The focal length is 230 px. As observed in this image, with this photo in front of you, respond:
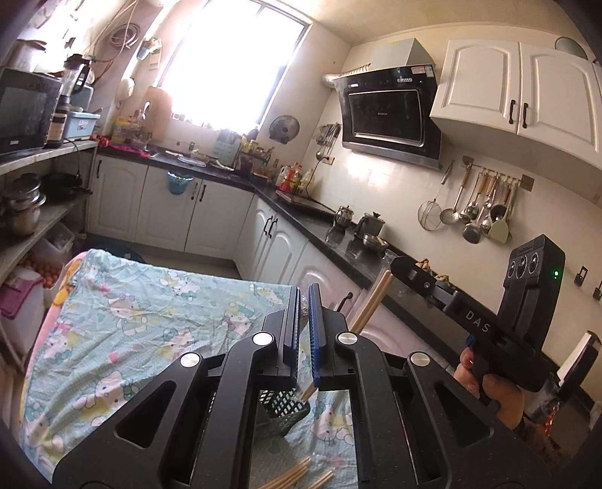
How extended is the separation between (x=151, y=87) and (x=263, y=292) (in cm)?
196.6

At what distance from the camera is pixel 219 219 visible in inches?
64.92

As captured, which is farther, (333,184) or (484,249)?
(333,184)

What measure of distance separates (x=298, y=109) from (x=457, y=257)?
1951mm

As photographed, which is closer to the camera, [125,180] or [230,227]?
[125,180]

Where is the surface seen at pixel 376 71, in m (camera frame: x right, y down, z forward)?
(0.458, -1.010, 1.067)

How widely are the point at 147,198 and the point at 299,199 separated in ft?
3.517

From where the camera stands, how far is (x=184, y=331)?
1.413 feet

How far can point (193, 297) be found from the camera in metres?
0.552

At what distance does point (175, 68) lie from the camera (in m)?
1.445

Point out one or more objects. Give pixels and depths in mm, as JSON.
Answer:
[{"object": "dark slotted basket", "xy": [280, 412], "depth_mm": 269}, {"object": "cartoon-print cloth", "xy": [124, 320], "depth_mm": 365}]

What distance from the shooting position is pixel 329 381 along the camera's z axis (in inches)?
2.58

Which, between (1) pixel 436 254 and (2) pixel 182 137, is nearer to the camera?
(1) pixel 436 254

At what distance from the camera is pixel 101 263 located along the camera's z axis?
0.450 meters

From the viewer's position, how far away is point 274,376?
2.54 inches

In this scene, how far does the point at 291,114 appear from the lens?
6.752 feet

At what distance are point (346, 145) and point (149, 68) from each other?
1.862 meters

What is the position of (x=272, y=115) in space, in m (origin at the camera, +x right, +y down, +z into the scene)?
(-0.271, -1.200, 1.994)
